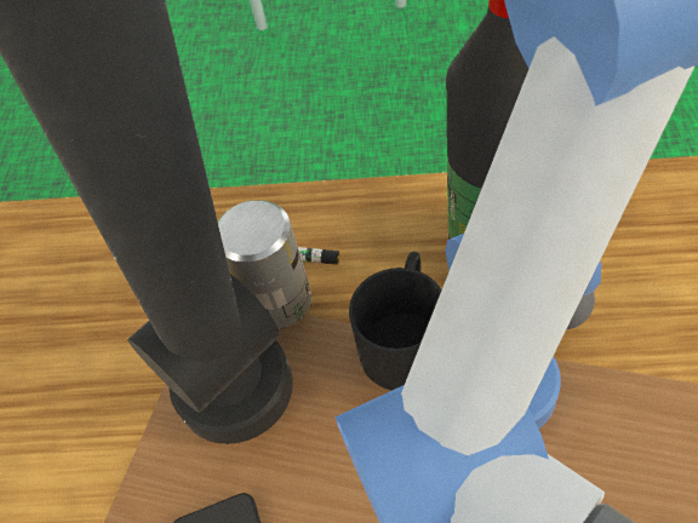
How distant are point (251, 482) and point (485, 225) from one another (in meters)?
0.420

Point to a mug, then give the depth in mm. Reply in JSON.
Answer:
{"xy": [392, 320], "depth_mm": 684}

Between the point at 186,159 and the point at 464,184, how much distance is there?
302mm

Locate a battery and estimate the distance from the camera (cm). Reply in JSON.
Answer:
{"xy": [319, 256], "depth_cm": 72.9}

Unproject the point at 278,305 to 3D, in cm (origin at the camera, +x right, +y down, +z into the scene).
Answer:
(-6.4, 4.0, 66.1)

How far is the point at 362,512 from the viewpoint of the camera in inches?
23.15

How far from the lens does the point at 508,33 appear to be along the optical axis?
478 mm

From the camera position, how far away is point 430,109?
1.721 metres

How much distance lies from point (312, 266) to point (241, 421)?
190mm

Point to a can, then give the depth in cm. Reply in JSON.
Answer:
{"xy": [267, 259], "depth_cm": 60.5}

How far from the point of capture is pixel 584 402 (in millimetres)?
617

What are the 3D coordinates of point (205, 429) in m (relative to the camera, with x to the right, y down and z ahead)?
(-0.121, 0.142, 0.614)

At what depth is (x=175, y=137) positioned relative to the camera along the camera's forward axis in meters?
0.312

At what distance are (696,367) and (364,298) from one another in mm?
304

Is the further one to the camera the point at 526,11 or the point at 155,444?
the point at 155,444

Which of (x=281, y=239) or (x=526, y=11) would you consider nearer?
(x=526, y=11)

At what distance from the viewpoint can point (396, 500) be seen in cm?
29.4

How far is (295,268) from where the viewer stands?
2.110 ft

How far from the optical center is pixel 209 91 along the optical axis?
6.062 ft
